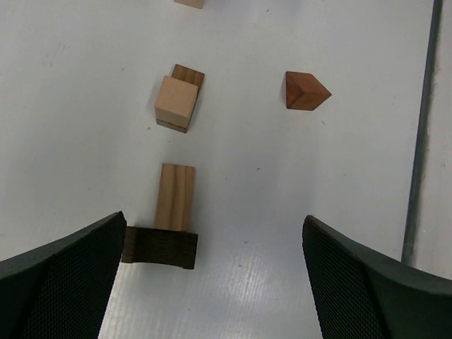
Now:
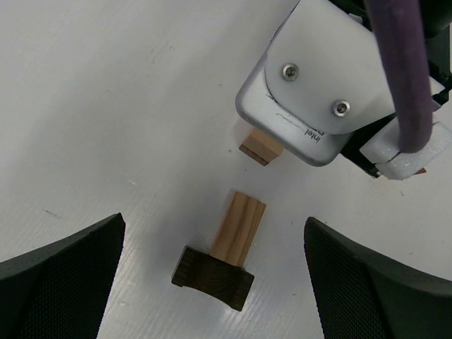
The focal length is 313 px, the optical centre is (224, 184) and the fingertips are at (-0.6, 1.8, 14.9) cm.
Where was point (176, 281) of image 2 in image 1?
[126, 259]
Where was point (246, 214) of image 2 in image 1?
[178, 181]
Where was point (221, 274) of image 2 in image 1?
[169, 243]
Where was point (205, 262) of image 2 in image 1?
[151, 235]
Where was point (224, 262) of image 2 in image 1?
[169, 230]
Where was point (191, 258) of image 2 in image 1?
[134, 235]
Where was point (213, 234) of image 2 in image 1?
[153, 208]
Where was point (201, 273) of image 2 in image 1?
[151, 247]
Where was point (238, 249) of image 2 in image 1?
[179, 215]
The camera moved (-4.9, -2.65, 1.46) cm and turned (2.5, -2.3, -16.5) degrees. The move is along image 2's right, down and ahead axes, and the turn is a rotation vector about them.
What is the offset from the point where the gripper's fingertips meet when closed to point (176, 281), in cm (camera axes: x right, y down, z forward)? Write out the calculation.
Same point in image 1: (126, 259)
Lens distortion: small
Corrected for the turn = (126, 259) rotated by (-2.5, 2.3, 16.5) degrees = (120, 243)
Shift in x = 120 − 176 = -56 px
Pixels from centre = 120 − 224 = -104 px
Depth = (focal length × move right − pixels from centre × move ahead) / shift = (313 × (-4.9) − (-104) × 1.46) / (-56) = (-1533.7 − (-151.84)) / (-56) = -1381.86 / (-56) = 24.7 cm
Right of the camera = (x − centre x) × depth / focal length = (176 − 224) × 24.7 / 313 = -3.8 cm
Down from the camera = (y − centre y) × depth / focal length = (281 − 184) × 24.7 / 313 = 7.7 cm
From the fingertips = (right, down, depth) − fingertips = (-3.8, 7.7, 24.7) − (-0.6, 1.8, 14.9) = (-3.2, 5.9, 9.8) cm
Between the fingers? no
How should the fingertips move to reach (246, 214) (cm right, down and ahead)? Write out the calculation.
Same point in image 1: (178, 181)
Lens distortion: small
Corrected for the turn = (178, 181) rotated by (-2.5, 2.3, 16.5) degrees = (191, 183)
Shift in x = 191 − 246 = -55 px
Pixels from centre = 191 − 224 = -33 px
Depth = (focal length × move right − pixels from centre × move ahead) / shift = (313 × (-4.9) − (-33) × 1.46) / (-55) = (-1533.7 − (-48.18)) / (-55) = -1485.52 / (-55) = 27.0 cm
Right of the camera = (x − centre x) × depth / focal length = (246 − 224) × 27.0 / 313 = 1.9 cm
Down from the camera = (y − centre y) × depth / focal length = (214 − 184) × 27.0 / 313 = 2.6 cm
From the fingertips = (right, down, depth) − fingertips = (1.9, 2.6, 27.0) − (-0.6, 1.8, 14.9) = (2.5, 0.8, 12.1) cm
Between the fingers? no
